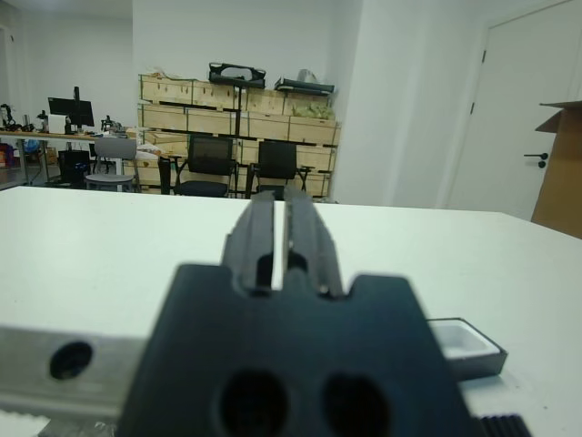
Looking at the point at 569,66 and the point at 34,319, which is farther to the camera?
the point at 569,66

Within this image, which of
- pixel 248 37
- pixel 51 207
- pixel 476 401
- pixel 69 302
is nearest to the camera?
pixel 476 401

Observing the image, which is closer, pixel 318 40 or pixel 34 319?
pixel 34 319

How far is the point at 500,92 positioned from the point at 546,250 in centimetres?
243.8

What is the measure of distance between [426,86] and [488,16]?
0.726 metres

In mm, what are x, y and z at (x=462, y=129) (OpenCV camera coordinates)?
(1855, -909, 2678)

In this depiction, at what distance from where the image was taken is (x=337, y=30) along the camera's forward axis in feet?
9.781

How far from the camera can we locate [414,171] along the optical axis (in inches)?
115.01

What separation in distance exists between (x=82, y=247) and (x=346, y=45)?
3165 mm

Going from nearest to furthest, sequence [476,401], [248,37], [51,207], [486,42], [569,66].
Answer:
1. [476,401]
2. [51,207]
3. [569,66]
4. [486,42]
5. [248,37]

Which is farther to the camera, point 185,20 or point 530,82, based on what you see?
point 185,20

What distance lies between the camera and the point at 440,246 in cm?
49.4

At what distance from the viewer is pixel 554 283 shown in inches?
15.47

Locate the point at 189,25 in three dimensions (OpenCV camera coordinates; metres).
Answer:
(-1.010, -2.239, 3.053)

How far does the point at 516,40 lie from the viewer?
6.737 feet

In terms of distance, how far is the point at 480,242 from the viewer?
1.741 ft

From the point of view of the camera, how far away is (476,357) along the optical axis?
0.217 meters

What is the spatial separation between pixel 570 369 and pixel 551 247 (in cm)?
43.5

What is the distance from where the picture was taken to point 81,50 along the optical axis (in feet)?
11.194

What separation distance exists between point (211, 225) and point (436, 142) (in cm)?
306.0

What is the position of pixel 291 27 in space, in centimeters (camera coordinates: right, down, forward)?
(16.2, -226.9, 314.8)

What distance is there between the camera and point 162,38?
307.3 cm

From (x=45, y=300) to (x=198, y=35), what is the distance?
3.666m
